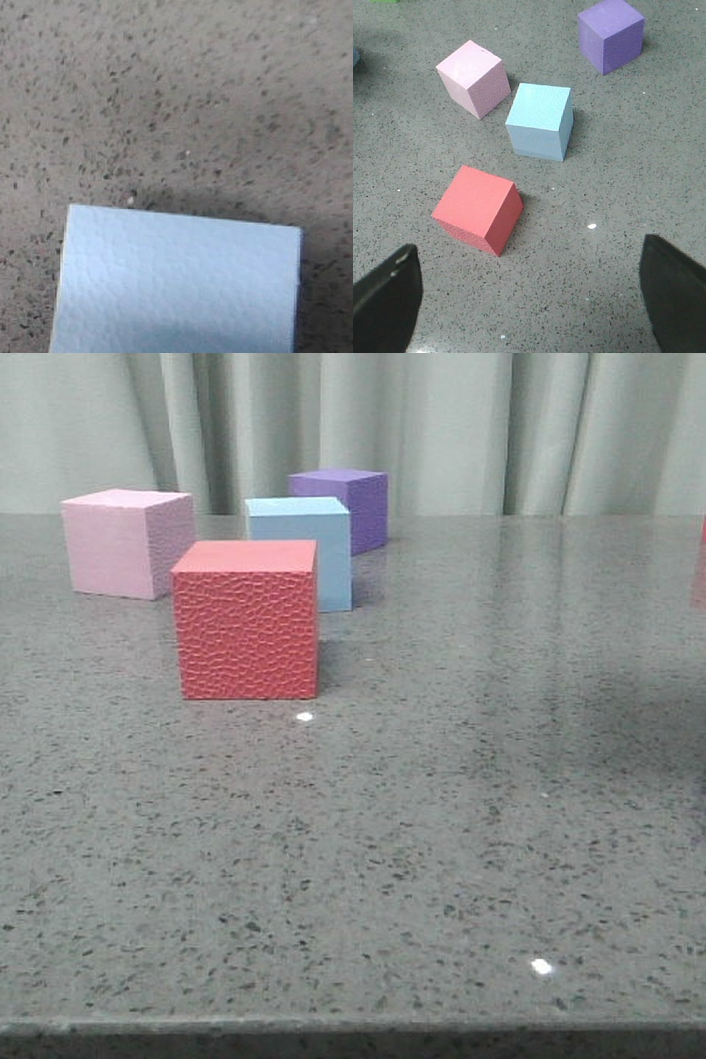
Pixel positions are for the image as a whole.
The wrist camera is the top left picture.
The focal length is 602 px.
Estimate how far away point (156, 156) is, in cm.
22.2
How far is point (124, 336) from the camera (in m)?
0.150
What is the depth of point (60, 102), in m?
0.228
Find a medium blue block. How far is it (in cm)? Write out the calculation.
Position in the image: (170, 335)
Edges: (51, 326), (293, 352)
Apparent size = sqrt((293 - 51)^2 + (352 - 326)^2) = 243 px
True size ≈ 6.0 cm
Distance from the camera = focal length * true size / apparent size = 602 * 6.0 / 243 = 14.9 cm
